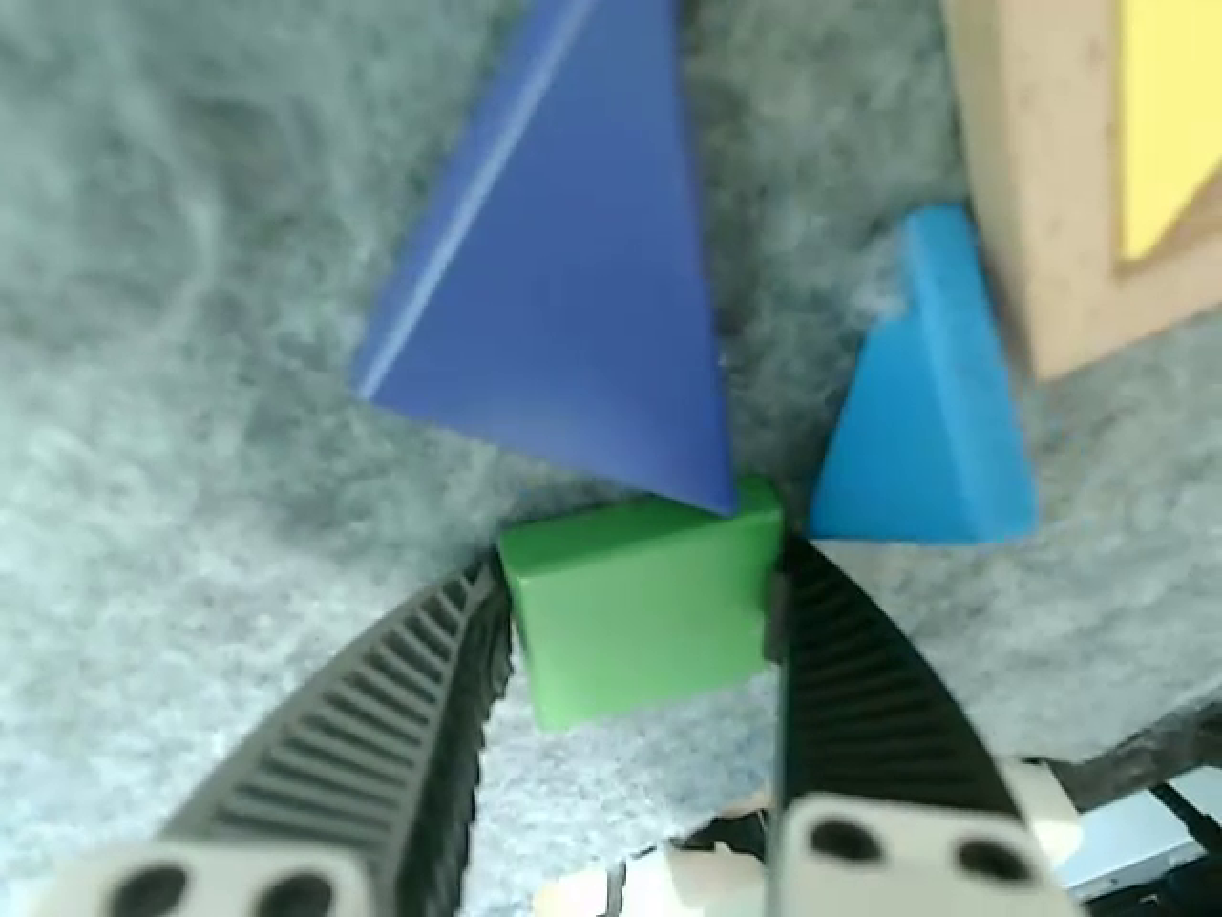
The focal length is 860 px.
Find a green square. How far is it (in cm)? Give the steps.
Pixel: (642, 602)
Edges: (518, 632), (772, 578)
Size in the image = √((772 − 518)² + (632 − 578)²) = 260 px
Real size ≈ 3.4 cm
Depth = focal length × real size / size in the image = 860 × 3.4 / 260 = 11.2 cm
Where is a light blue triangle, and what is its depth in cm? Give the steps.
Pixel: (925, 402)
Edges: (922, 209), (922, 541)
Size in the image = 541 − 209 = 332 px
Real size ≈ 3.6 cm
Depth = focal length × real size / size in the image = 860 × 3.6 / 332 = 9.3 cm
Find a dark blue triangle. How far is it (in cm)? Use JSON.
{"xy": [566, 289], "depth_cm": 7.7}
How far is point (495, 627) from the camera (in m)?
0.11
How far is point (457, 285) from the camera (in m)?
0.07
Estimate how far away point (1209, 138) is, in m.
0.08
